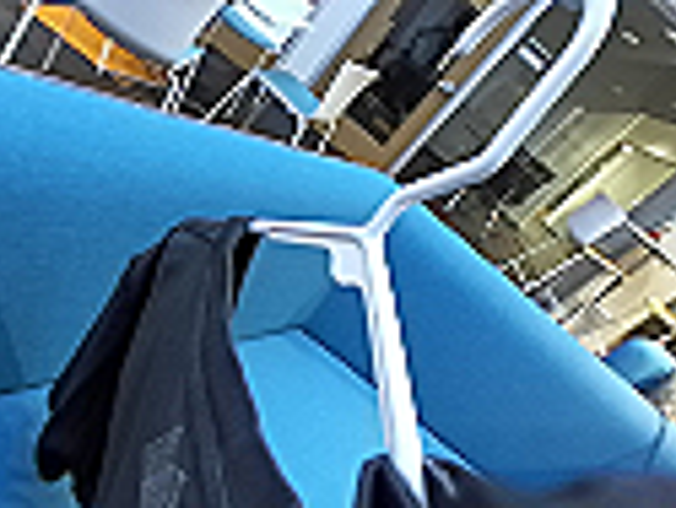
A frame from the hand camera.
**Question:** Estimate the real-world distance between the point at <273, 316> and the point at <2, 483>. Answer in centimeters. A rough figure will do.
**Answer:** about 47 cm

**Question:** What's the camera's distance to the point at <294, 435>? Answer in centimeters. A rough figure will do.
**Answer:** about 75 cm

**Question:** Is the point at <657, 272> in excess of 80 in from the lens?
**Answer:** yes

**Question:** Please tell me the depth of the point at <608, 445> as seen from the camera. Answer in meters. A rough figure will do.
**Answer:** about 0.93 m

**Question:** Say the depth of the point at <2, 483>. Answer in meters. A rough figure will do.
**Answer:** about 0.45 m

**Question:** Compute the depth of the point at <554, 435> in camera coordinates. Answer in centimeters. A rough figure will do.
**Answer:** about 95 cm

